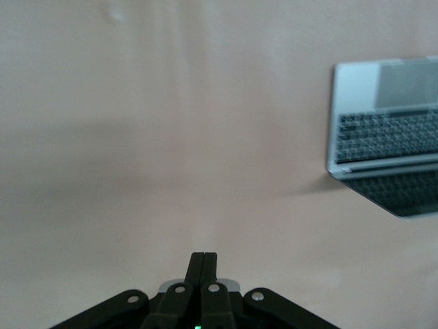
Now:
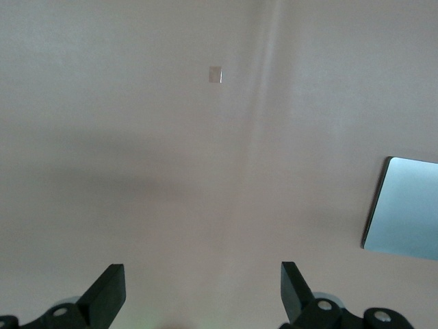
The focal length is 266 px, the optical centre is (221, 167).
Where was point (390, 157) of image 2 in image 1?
[335, 64]
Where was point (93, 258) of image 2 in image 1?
[51, 253]
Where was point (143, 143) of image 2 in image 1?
[56, 116]
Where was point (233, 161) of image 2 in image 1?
[164, 112]
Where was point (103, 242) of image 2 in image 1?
[55, 234]
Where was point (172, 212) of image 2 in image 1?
[117, 184]
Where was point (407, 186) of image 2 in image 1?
[361, 94]
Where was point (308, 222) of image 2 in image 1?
[265, 158]
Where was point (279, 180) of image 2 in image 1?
[222, 120]
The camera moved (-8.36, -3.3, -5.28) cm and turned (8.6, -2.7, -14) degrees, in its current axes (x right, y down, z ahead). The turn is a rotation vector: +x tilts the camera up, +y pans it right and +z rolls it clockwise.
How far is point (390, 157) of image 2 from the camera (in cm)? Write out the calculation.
Same point in image 1: (335, 64)
Lens distortion: small
With the camera's turn undone = (335, 64) rotated by (-8.6, 2.7, 14) degrees = (362, 137)
Parallax in x = 362 - 390 = -28 px
Pixels from centre = 362 - 221 = 141 px
Depth = (focal length · move right - pixels from centre · move ahead) / parallax = (266 · (-8.36) - 141 · (-5.28)) / (-28) = (-2223.76 - (-744.48)) / (-28) = -1479.28 / (-28) = 52.8 cm
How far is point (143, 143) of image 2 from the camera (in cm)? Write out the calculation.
Same point in image 1: (56, 116)
Lens distortion: small
With the camera's turn undone = (56, 116) rotated by (-8.6, 2.7, 14) degrees = (88, 122)
Parallax in x = 88 - 143 = -55 px
Pixels from centre = 88 - 221 = -133 px
Depth = (focal length · move right - pixels from centre · move ahead) / parallax = (266 · (-8.36) - (-133) · (-5.28)) / (-55) = (-2223.76 - 702.24) / (-55) = -2926 / (-55) = 53.2 cm
